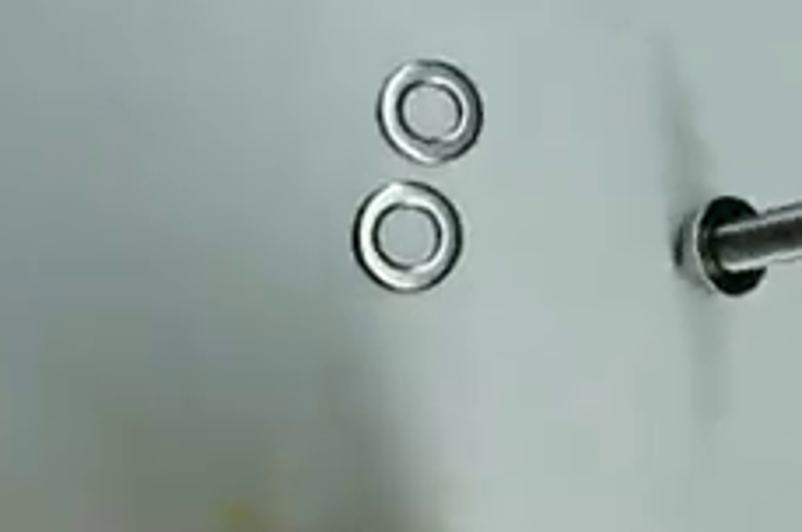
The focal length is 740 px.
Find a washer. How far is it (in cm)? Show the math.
Pixel: (429, 75)
Endpoints: (379, 112), (481, 112)
Size in the image = 481 - 379 = 102 px
Real size ≈ 1.9 cm
Distance from the camera = focal length × real size / size in the image = 740 × 1.9 / 102 = 13.8 cm
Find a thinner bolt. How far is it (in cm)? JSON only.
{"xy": [733, 243], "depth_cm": 12.0}
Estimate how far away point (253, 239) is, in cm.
13.1
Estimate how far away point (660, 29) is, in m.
0.141
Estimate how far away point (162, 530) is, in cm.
12.4
